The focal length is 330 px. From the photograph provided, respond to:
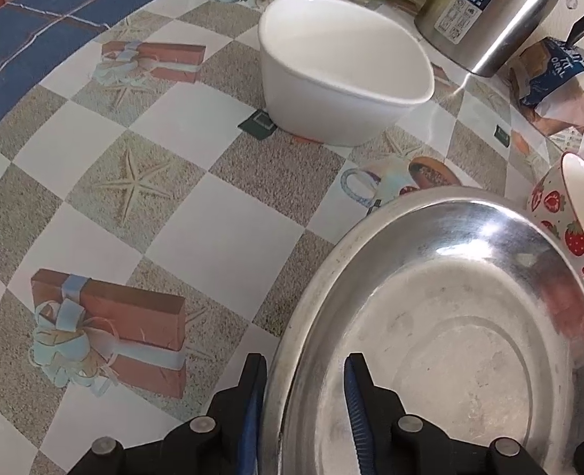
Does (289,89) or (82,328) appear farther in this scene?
(289,89)

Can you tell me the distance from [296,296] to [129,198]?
110 millimetres

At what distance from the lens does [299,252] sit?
0.596 feet

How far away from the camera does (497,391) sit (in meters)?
0.150

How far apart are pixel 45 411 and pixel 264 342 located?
0.422 feet

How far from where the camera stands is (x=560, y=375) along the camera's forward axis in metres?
0.154

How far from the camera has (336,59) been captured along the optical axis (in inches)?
9.33

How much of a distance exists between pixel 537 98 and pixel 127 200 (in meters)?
0.429

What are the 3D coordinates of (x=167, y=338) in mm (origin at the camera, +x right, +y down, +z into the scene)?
(-62, 48, 148)

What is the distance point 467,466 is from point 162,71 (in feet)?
0.917

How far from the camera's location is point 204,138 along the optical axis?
0.646 ft

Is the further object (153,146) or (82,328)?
(153,146)

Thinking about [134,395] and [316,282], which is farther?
[134,395]

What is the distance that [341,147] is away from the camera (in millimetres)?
218

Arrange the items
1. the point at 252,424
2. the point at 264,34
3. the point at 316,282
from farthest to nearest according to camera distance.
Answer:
the point at 264,34, the point at 316,282, the point at 252,424

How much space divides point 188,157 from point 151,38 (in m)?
0.143

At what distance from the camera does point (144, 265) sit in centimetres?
15.9

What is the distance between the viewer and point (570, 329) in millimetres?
157

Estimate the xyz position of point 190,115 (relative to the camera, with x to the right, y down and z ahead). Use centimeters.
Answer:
(-6.8, -8.3, 20.2)

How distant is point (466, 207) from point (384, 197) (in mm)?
68

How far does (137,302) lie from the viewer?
0.497 feet

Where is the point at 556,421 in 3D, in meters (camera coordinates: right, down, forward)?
(0.185, 0.120, 0.143)

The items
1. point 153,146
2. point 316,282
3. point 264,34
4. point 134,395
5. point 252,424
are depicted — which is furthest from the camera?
point 153,146
